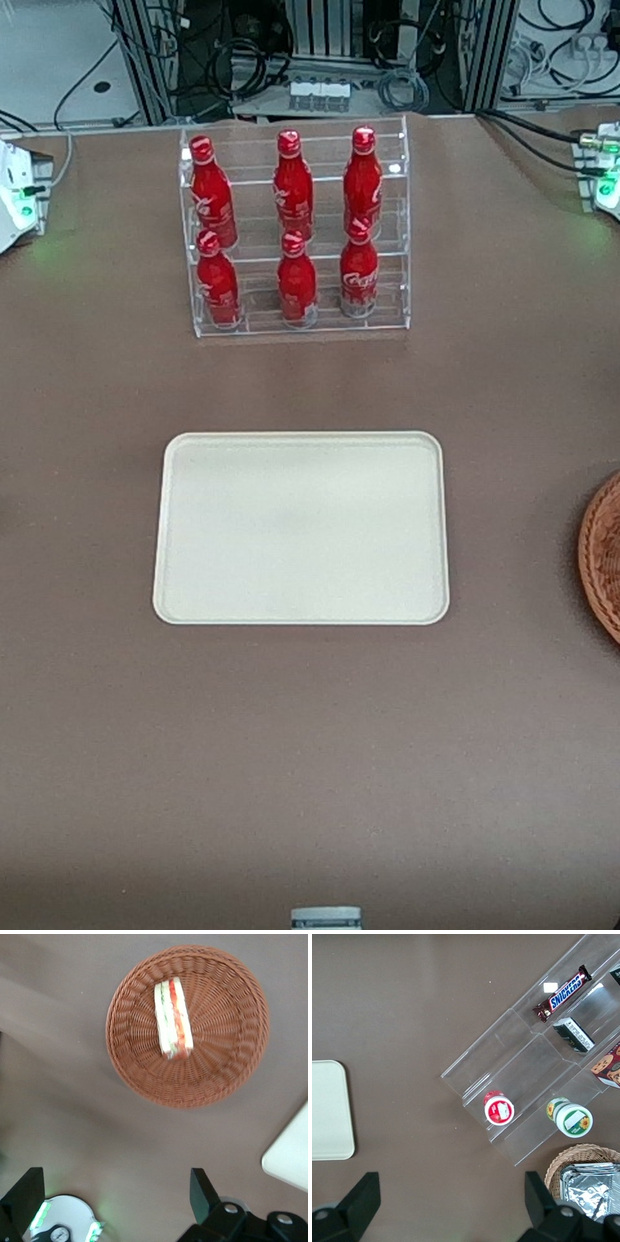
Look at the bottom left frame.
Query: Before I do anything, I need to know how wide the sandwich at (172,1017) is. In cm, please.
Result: 5.3 cm.
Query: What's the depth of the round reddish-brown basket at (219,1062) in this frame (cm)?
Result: 50.9 cm.
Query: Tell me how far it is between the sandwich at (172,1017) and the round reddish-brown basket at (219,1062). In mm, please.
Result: 159 mm.
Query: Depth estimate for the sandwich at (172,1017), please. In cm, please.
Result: 41.2 cm.
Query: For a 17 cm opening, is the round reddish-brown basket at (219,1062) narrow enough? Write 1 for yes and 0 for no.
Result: 0
